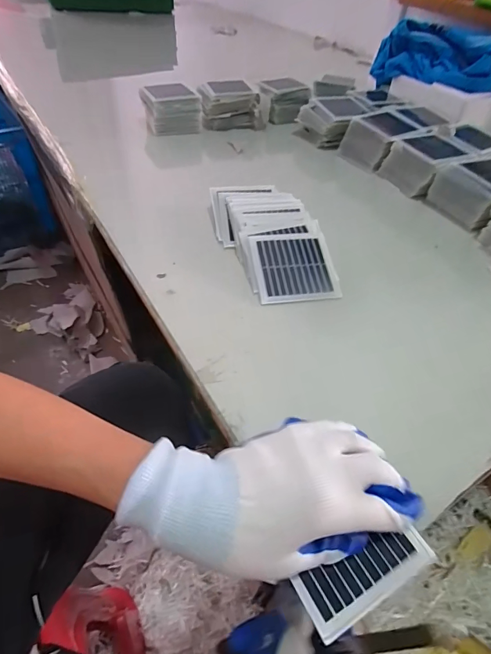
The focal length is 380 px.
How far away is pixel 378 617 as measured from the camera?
2.052 ft

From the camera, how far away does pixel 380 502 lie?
9.29 inches

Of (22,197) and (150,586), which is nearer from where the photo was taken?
(150,586)

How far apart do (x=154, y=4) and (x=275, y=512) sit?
2230mm

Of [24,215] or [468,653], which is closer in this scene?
[468,653]

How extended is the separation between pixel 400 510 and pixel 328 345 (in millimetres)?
526

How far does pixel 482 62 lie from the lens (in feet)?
2.313

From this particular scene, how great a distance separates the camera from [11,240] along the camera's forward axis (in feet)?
5.595

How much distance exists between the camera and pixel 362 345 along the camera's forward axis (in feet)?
2.421

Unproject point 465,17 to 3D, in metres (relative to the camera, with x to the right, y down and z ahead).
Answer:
(0.438, -0.617, 0.747)

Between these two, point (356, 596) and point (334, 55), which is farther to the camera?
point (334, 55)

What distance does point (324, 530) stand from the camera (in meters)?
0.209

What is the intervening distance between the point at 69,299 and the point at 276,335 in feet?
3.455

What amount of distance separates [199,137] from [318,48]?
115.9 cm

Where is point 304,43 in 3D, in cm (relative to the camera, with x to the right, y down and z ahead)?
(24.5, -116.9, 154.7)

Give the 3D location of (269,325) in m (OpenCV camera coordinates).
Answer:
(0.050, -0.003, 0.807)

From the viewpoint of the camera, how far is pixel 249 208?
1.624 ft

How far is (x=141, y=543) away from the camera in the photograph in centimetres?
91.3

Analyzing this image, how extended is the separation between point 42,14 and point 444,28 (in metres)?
2.259

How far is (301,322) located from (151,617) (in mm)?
671

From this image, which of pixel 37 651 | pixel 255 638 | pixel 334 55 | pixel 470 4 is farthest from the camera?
pixel 334 55

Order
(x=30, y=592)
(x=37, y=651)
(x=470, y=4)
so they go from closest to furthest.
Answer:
(x=30, y=592), (x=37, y=651), (x=470, y=4)

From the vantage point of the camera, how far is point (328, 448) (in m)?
0.238
